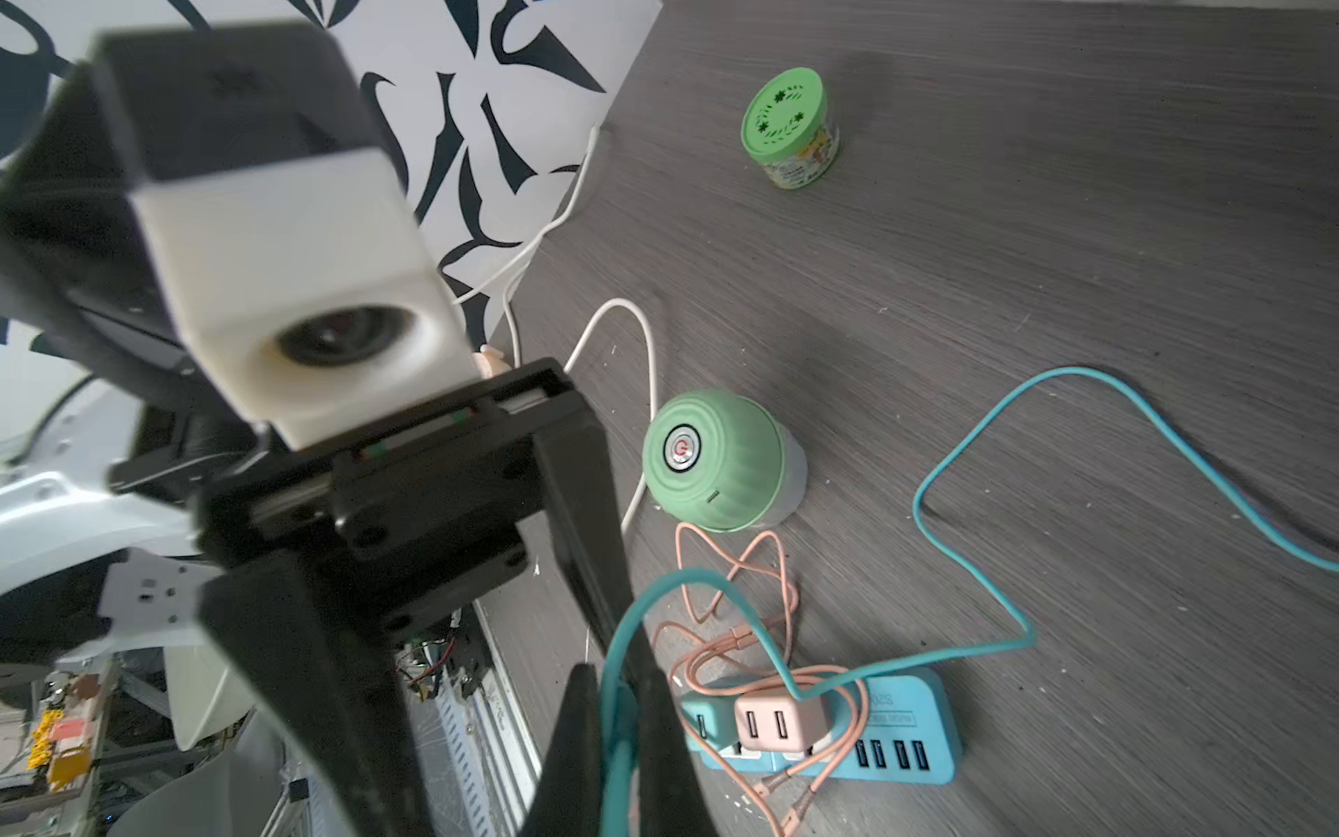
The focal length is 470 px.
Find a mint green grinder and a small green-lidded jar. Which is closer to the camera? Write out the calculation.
Mint green grinder: at (722, 457), depth ≈ 27.5 cm
Small green-lidded jar: at (788, 132), depth ≈ 36.4 cm
Comparison: 27.5 < 36.4
Closer: mint green grinder
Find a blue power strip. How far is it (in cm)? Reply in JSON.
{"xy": [909, 748], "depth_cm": 25.5}
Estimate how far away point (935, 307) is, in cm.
32.1
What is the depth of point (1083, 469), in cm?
25.7
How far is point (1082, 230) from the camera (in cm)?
27.9
